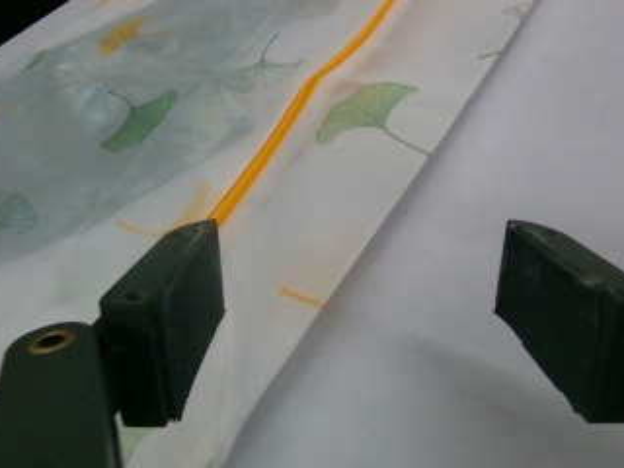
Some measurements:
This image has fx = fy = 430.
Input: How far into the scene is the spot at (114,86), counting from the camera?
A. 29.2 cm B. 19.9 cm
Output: A.
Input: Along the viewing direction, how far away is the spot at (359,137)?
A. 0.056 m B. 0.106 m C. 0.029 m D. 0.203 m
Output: D.
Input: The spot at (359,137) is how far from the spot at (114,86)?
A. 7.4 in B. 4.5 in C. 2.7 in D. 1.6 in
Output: A.
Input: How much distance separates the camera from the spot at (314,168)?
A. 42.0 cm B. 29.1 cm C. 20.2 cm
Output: C.
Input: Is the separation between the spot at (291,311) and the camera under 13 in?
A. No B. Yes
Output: B.
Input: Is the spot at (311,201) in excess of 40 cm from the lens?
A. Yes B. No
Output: B.
